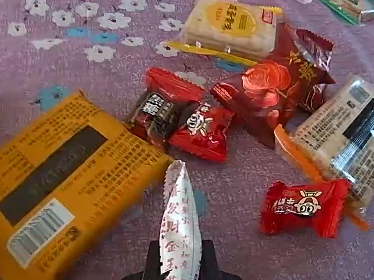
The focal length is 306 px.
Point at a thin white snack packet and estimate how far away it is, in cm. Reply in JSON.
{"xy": [179, 237], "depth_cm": 10.0}
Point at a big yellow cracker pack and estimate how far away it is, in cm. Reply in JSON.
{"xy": [56, 193], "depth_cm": 12.3}
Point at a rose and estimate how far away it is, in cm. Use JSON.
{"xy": [266, 99], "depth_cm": 16.5}
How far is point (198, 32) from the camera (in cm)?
20.1
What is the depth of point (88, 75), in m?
0.19
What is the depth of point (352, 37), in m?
0.26
